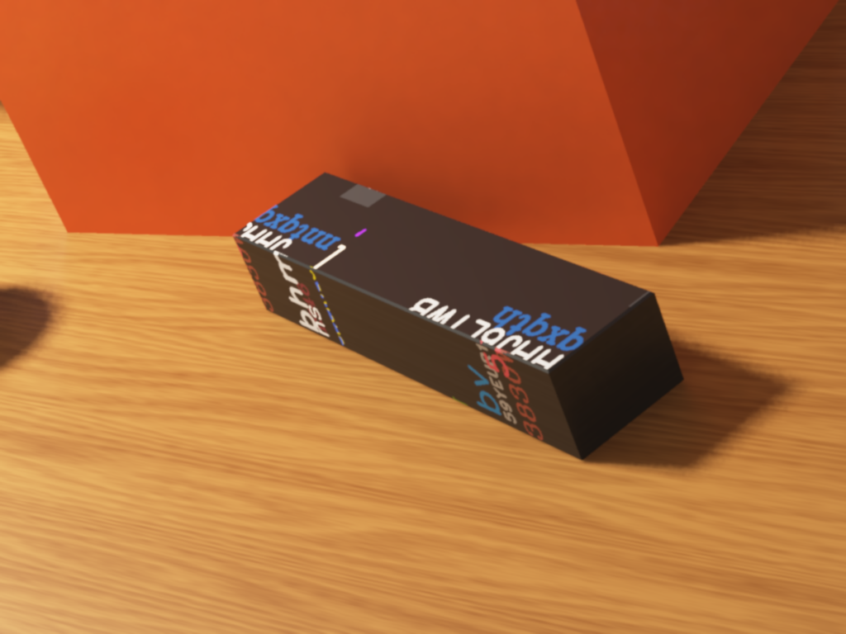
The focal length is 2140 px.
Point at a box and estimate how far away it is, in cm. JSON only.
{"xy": [464, 311], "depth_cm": 70.5}
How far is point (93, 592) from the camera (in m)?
0.71
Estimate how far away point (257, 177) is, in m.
0.86
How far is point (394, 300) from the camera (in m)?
0.73
